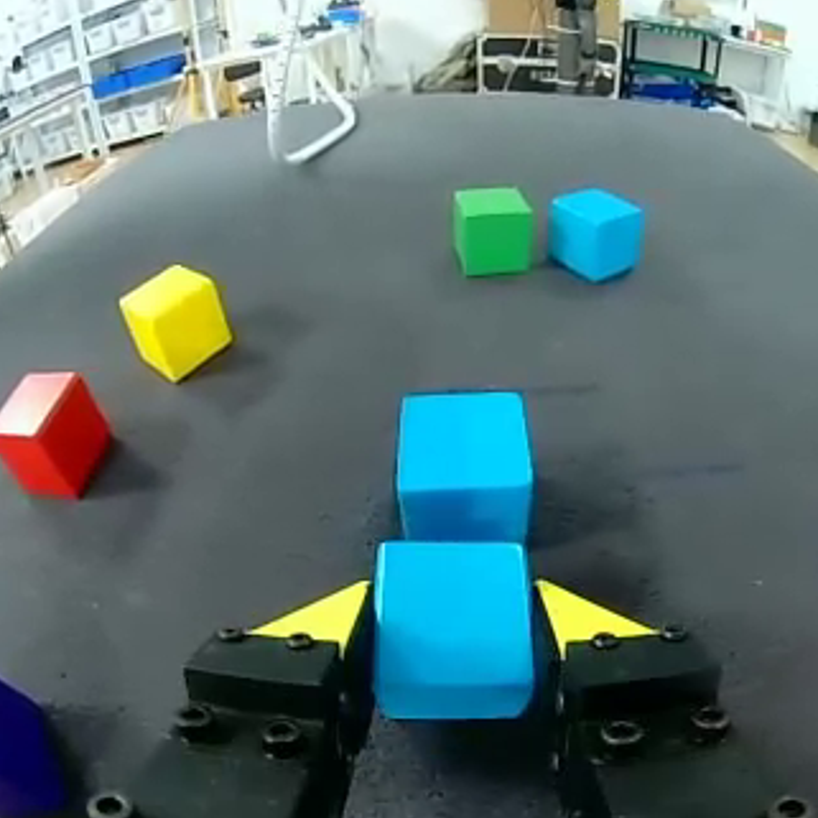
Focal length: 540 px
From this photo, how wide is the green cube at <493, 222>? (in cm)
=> 3.3 centimetres
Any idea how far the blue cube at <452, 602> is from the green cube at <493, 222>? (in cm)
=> 17.1 centimetres
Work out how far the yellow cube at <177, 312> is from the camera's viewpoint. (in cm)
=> 17.3 centimetres
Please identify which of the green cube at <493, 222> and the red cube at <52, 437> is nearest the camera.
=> the red cube
